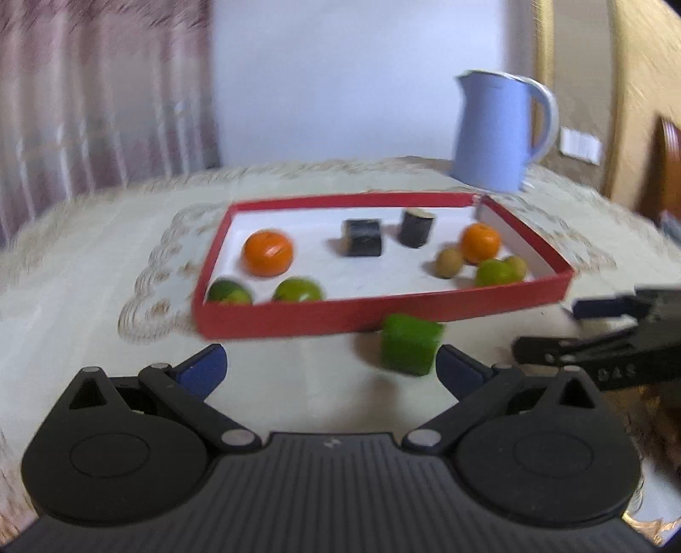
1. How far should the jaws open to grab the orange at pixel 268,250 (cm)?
4.4 centimeters
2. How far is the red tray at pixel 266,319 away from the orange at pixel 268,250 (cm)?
7.7 centimeters
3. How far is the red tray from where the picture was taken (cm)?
19.8 centimeters
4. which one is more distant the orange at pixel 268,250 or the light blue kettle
the light blue kettle
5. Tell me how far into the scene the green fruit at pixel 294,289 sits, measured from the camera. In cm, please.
20.8 centimeters
